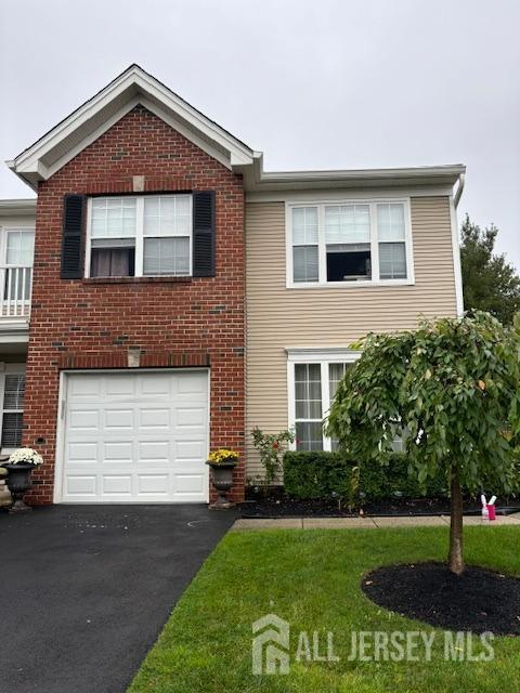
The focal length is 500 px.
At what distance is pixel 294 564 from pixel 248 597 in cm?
95

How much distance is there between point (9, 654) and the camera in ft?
10.8

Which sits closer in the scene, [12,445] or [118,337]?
[118,337]

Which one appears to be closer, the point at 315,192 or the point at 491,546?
the point at 491,546

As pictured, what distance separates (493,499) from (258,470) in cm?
417

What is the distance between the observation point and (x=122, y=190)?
928cm

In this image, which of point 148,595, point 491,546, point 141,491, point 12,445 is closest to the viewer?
point 148,595

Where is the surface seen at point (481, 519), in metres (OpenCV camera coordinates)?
(3.11, 2.43, 7.02)

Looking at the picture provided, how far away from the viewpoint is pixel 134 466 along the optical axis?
8.72 metres

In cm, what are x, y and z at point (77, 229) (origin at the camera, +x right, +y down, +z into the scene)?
(-336, -217, 922)

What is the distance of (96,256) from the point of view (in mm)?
9320

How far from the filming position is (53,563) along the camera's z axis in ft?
17.4

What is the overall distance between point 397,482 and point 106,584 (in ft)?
17.7

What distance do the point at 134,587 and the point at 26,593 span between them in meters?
0.94

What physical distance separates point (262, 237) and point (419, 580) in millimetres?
7361

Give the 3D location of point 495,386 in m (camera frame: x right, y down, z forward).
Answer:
(1.78, 0.30, 3.78)

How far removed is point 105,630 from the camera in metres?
3.63

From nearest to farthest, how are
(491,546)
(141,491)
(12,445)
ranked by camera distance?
(491,546) → (141,491) → (12,445)

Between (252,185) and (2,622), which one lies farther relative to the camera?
(252,185)

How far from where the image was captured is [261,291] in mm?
10070

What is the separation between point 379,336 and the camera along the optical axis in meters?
4.62

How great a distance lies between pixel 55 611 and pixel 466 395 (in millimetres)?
3644

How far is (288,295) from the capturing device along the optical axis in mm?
10016
